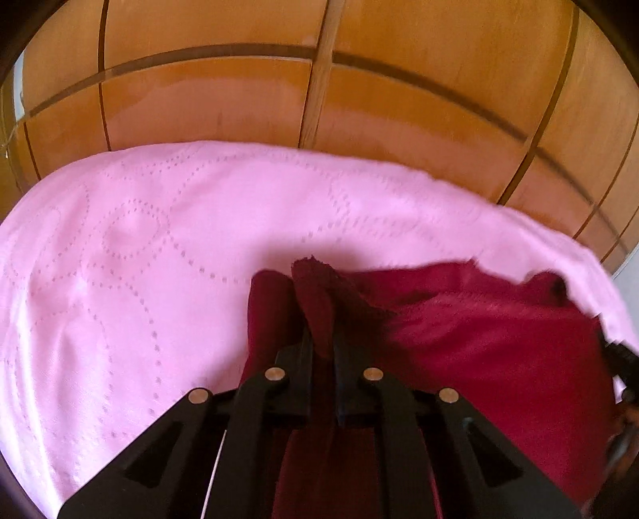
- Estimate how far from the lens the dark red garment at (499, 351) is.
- Its depth is about 13 centimetres.
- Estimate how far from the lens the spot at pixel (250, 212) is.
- Its depth is about 19 centimetres.
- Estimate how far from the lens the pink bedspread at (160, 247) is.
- Its depth is about 15 centimetres.
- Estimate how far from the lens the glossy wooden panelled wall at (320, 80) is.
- Its depth is about 25 centimetres.
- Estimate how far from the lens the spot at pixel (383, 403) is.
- Its depth is about 6 centimetres.
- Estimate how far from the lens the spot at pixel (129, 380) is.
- Its depth is about 9 centimetres.
